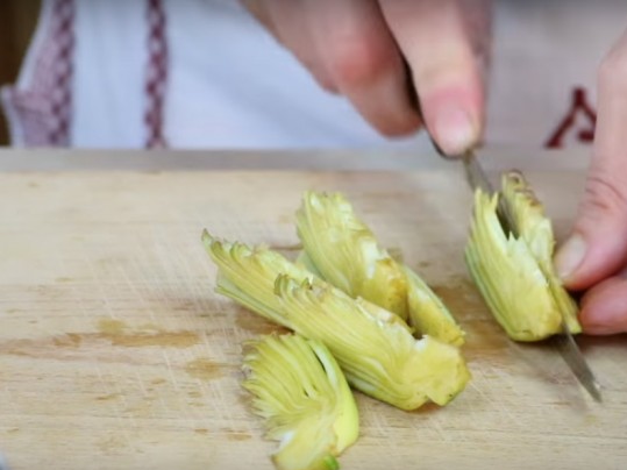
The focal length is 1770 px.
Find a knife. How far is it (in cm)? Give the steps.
Position in the image: (512, 228)
Opposite edges: (405, 63), (600, 400)
Size in the image = sqrt((600 - 405)^2 + (400 - 63)^2) = 389 px
Actual size ≈ 10.3 cm
Depth = focal length * actual size / size in the image = 1770 * 10.3 / 389 = 46.9 cm
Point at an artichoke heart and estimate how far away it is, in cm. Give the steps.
Position in the image: (343, 328)
Opposite edges: (204, 240), (457, 393)
Size in the image = sqrt((457 - 204)^2 + (393 - 240)^2) = 296 px
Actual size ≈ 7.5 cm
Depth = focal length * actual size / size in the image = 1770 * 7.5 / 296 = 44.8 cm
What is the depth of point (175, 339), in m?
0.472
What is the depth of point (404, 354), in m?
0.440
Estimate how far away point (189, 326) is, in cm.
47.8
